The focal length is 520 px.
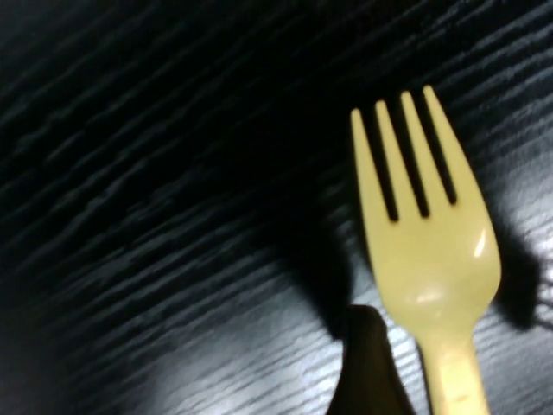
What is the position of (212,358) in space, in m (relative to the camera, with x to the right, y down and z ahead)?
(-0.016, 0.039, 0.140)

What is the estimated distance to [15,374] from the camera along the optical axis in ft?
0.469

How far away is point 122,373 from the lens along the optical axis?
0.143 meters

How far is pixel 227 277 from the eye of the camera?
0.131 m

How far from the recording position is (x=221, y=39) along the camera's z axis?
0.364 ft

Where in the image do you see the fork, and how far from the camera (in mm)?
(422, 242), 112 mm

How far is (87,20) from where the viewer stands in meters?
0.110

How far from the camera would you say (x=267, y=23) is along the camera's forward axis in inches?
4.32

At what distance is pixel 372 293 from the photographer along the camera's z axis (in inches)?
5.20

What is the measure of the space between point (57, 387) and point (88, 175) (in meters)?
0.063

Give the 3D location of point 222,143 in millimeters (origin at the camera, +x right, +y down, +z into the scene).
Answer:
(-12, -16, 119)

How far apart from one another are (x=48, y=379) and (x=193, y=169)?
7.3 cm

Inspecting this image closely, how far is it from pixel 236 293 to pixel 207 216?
0.072 feet

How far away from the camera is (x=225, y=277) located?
0.131 meters
